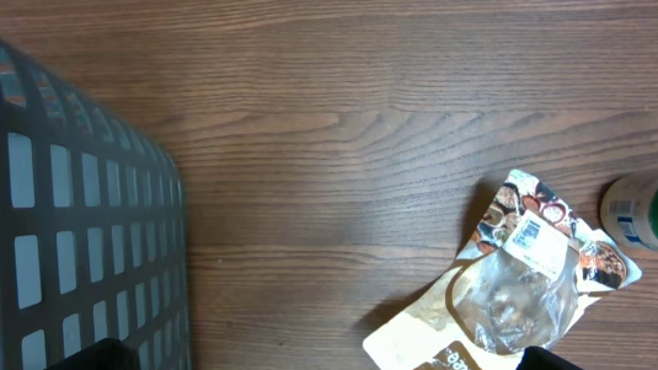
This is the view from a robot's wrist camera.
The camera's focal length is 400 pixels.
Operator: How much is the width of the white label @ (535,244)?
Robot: about 2 inches
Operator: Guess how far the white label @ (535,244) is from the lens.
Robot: about 13 inches
